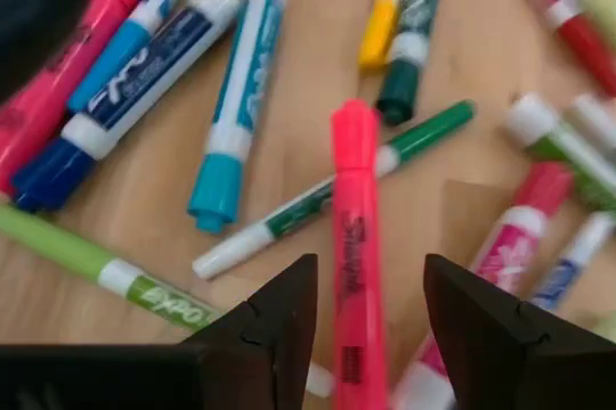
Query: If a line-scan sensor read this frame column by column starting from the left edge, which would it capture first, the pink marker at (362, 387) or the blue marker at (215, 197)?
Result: The blue marker.
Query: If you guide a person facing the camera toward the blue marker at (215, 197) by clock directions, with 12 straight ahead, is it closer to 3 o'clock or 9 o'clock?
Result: 3 o'clock.
